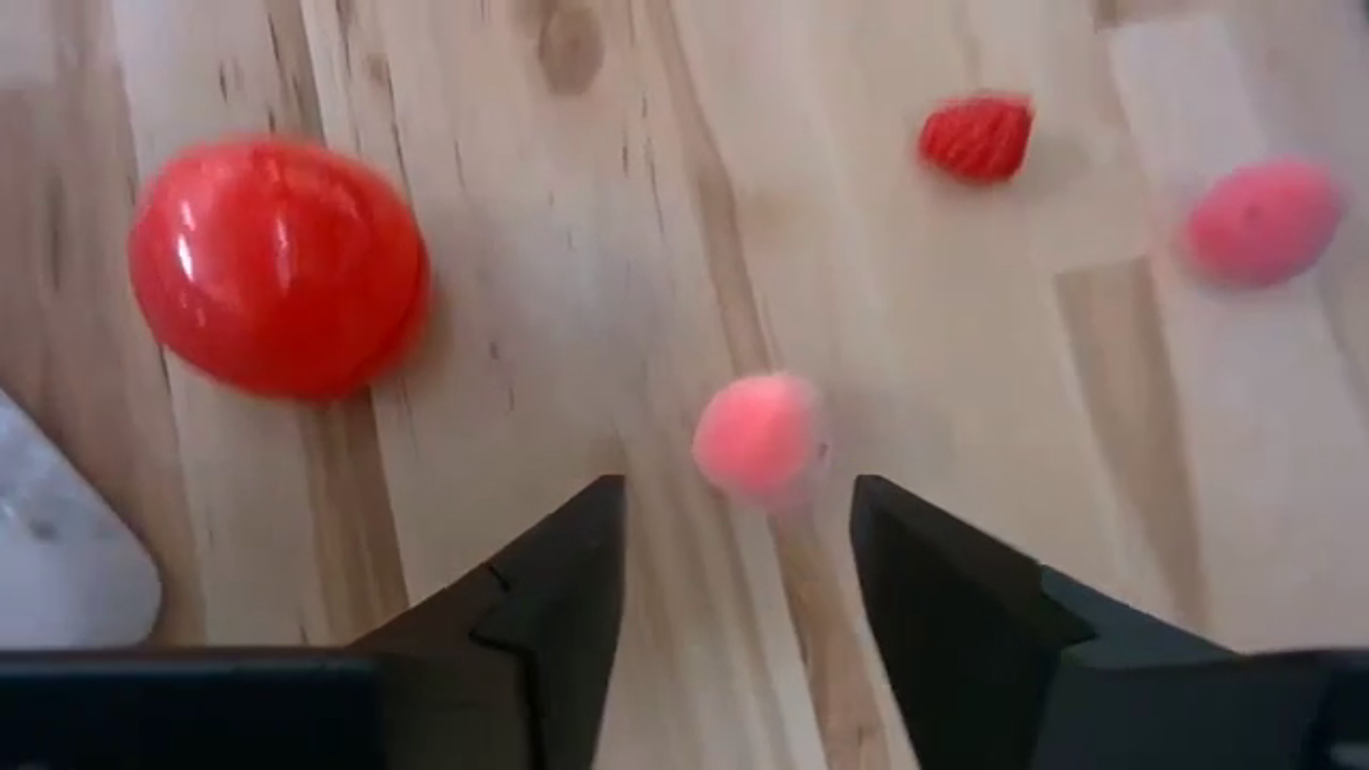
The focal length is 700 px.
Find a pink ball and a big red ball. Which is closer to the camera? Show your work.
Pink ball: pixel (1267, 214), depth ≈ 17.8 cm
Big red ball: pixel (279, 259), depth ≈ 13.1 cm
Comparison: 13.1 < 17.8
Closer: big red ball
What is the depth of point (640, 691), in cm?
16.3
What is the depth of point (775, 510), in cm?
17.2
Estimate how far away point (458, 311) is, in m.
0.17
